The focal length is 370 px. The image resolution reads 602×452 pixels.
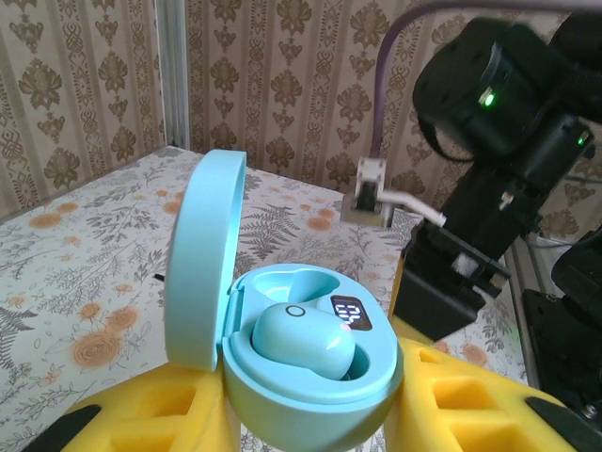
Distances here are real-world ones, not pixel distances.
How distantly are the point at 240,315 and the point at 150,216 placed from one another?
54.3 cm

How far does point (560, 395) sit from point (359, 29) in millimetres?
605

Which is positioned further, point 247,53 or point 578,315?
point 247,53

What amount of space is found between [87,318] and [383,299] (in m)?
0.352

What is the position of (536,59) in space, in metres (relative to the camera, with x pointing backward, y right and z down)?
(-0.208, 0.134, -0.096)

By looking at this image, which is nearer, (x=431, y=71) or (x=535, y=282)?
(x=431, y=71)

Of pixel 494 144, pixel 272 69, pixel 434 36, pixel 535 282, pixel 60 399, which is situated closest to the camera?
pixel 494 144

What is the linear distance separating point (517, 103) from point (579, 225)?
1.914 feet

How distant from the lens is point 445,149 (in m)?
0.678

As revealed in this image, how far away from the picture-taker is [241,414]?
7.0cm

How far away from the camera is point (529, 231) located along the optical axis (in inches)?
10.19

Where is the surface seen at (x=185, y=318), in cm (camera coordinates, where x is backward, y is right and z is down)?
(-6.2, -2.0, 1.6)

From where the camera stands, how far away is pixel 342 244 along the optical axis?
577mm

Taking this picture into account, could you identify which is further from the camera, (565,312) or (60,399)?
(565,312)

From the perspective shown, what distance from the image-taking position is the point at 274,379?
0.212ft

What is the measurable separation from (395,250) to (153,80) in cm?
60.5

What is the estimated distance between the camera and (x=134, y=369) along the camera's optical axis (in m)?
0.352

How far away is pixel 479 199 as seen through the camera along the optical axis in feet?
0.844

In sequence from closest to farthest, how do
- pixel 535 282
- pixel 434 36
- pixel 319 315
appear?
1. pixel 319 315
2. pixel 535 282
3. pixel 434 36

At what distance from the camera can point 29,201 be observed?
0.583 meters

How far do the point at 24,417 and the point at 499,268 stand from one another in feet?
1.280

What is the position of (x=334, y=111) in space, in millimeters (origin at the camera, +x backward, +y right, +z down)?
(-720, 59, -226)

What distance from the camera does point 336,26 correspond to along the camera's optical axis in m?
0.646
